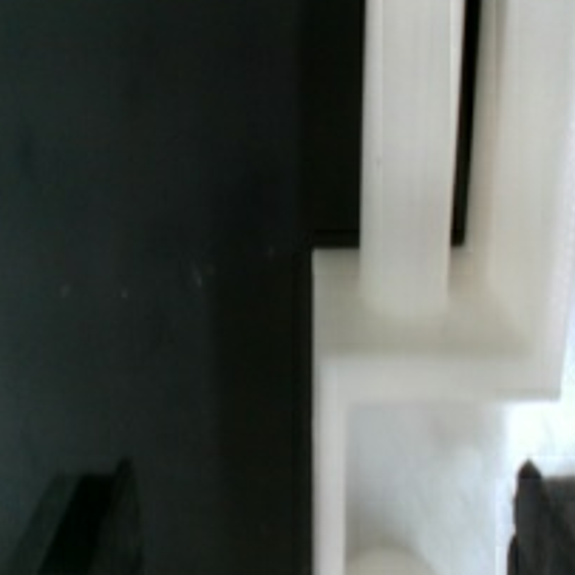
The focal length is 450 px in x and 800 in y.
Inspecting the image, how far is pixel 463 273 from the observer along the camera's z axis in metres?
0.09

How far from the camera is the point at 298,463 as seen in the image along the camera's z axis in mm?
101

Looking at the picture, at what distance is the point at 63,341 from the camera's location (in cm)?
9.6

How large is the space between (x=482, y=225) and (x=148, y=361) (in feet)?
0.23

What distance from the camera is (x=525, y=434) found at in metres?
0.10

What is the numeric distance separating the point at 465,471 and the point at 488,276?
0.086ft

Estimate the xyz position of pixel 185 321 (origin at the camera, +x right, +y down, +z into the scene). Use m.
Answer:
(-0.022, 0.004, 0.095)

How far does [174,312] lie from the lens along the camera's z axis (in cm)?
9.5

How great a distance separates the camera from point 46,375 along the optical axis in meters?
0.10

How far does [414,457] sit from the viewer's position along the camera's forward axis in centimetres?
9.8

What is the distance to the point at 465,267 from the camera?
0.289 feet

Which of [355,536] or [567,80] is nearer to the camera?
[567,80]

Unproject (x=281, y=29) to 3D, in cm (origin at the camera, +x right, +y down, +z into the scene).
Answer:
(-0.1, -2.7, 8.3)

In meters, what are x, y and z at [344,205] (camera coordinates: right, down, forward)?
(0.011, -0.009, 0.089)

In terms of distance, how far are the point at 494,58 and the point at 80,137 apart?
3.10 inches

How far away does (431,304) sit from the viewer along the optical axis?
0.08 meters

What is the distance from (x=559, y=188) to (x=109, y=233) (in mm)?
89

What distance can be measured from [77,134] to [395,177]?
0.06 m
